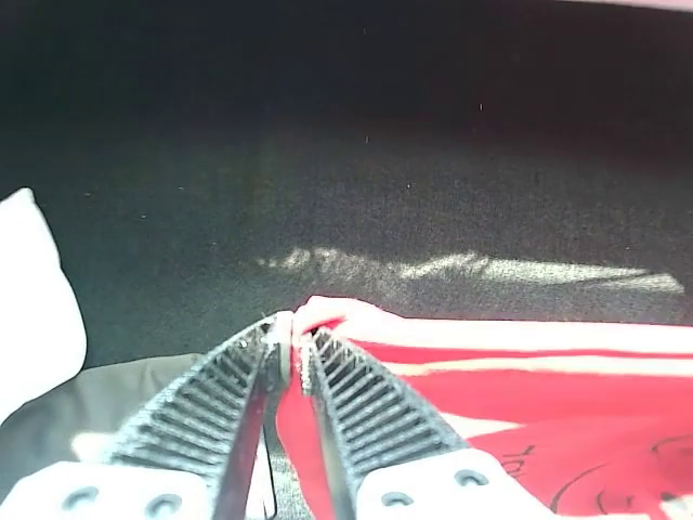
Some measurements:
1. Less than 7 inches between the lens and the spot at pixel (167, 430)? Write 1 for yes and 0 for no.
1
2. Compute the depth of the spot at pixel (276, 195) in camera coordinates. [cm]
Its depth is about 26.4 centimeters.
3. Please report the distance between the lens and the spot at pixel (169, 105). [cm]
Approximately 27.7 centimeters.
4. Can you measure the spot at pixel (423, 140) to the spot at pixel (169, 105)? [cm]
roughly 14.3 centimeters
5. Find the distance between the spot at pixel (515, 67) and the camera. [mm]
Maybe 273 millimeters.
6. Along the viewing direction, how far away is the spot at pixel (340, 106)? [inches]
Approximately 10.7 inches.
